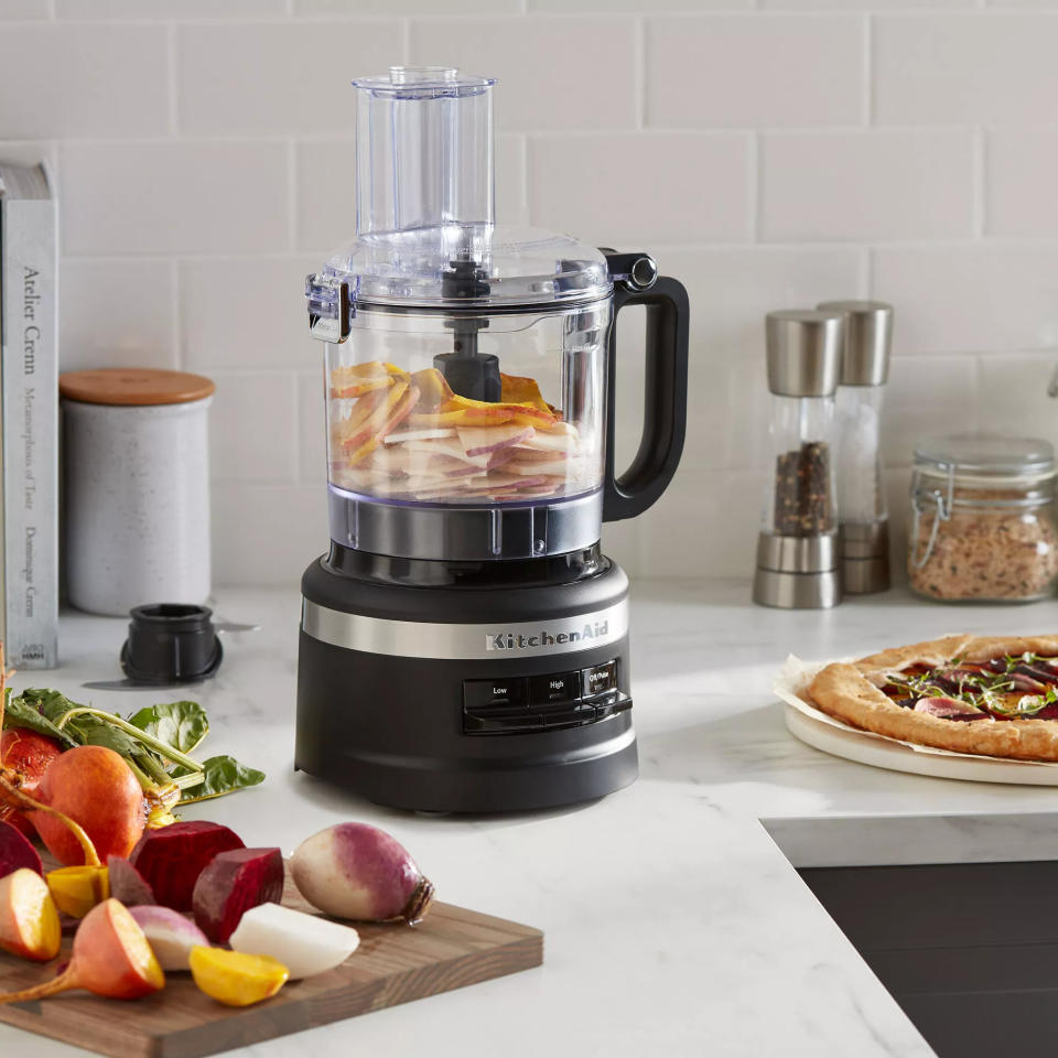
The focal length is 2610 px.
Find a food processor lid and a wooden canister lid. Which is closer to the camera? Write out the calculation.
Food processor lid: pixel (442, 209), depth ~ 144.2 cm
Wooden canister lid: pixel (133, 386), depth ~ 169.7 cm
Comparison: 144.2 < 169.7
Closer: food processor lid
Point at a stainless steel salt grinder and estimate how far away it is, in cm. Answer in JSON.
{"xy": [801, 463], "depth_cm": 173.7}
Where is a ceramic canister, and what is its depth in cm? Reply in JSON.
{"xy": [135, 487], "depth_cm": 168.3}
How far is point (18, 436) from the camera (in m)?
1.57
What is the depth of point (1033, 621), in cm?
170.9
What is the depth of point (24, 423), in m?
1.57
